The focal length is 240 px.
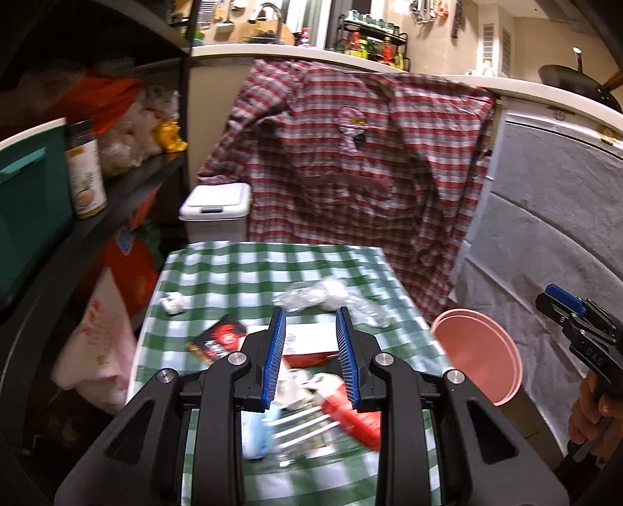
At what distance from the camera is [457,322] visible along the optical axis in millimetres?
463

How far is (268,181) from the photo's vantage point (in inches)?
31.22

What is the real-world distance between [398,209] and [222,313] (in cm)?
56.9

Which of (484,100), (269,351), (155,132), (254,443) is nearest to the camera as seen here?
(269,351)

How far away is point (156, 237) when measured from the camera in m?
0.703

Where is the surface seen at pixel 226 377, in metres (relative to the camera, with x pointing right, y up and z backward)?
(-0.027, -0.039, -0.065)

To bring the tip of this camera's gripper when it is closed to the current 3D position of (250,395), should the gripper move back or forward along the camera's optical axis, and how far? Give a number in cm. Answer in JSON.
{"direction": "back", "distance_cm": 6.7}

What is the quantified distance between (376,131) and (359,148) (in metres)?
0.078

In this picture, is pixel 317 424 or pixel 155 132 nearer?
pixel 317 424

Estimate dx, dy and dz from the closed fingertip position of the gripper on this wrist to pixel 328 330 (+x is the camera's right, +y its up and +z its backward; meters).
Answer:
(0.022, -0.067, -0.176)

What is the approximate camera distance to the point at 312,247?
1.759ft

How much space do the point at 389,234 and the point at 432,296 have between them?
0.253 meters

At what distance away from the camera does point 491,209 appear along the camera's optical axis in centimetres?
46.9

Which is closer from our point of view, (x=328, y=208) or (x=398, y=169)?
(x=398, y=169)

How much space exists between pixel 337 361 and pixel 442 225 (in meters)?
0.503

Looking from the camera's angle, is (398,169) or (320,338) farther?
(398,169)

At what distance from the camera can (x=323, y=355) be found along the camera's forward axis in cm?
28.4

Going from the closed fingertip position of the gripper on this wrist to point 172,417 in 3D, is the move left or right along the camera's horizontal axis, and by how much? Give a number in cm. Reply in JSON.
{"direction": "left", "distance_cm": 4.1}

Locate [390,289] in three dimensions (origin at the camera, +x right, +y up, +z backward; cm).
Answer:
(15.3, -6.9, -44.8)

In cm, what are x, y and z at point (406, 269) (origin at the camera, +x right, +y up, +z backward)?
(32.6, -5.4, -78.4)

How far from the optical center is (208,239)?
621mm

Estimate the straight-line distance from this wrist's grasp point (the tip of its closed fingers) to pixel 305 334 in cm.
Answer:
17.9

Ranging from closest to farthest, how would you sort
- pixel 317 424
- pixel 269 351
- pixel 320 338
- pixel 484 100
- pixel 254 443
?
pixel 269 351 → pixel 254 443 → pixel 317 424 → pixel 320 338 → pixel 484 100

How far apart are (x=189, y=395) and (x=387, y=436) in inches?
2.42

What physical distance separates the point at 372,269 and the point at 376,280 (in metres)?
0.036

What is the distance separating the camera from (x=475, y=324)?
17.80 inches

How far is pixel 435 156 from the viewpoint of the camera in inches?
20.76
